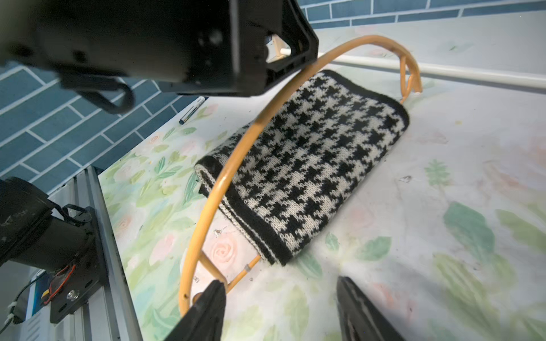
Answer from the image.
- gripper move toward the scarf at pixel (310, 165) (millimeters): right 35 / up 10 / forward 120
